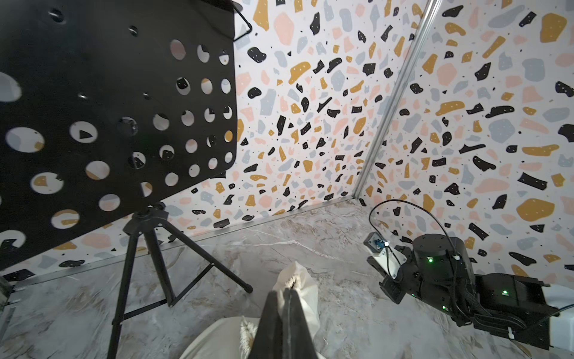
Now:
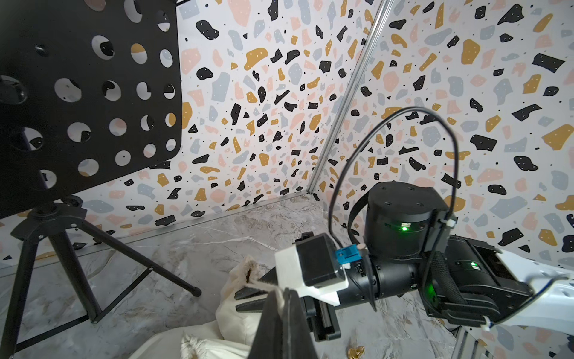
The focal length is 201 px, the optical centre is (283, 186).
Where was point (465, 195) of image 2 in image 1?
[553, 198]
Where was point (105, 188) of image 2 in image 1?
[177, 195]
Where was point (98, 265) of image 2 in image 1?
[172, 259]
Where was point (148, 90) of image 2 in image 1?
[212, 113]
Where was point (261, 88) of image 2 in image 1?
[304, 98]
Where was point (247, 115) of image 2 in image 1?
[291, 125]
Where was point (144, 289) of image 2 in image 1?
[206, 282]
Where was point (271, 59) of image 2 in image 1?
[313, 71]
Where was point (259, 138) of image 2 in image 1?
[303, 146]
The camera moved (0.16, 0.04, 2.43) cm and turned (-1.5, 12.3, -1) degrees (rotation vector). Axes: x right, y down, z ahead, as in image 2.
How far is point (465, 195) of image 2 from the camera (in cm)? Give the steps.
Same point in image 1: (553, 198)
Lens distortion: small
With the camera's turn undone = (553, 198) rotated by (1.5, -12.3, 1) degrees = (458, 194)
Disparity in x = 458 - 465 = -7 px, too small to triangulate
Estimated depth: about 60.4 cm
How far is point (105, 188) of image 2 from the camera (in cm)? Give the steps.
Same point in image 1: (177, 195)
Lens distortion: small
With the camera's turn undone = (177, 195) rotated by (1.5, -12.3, 1) degrees = (114, 188)
Disparity in x = 114 - 105 = 9 px, too small to triangulate
Estimated depth: about 47.4 cm
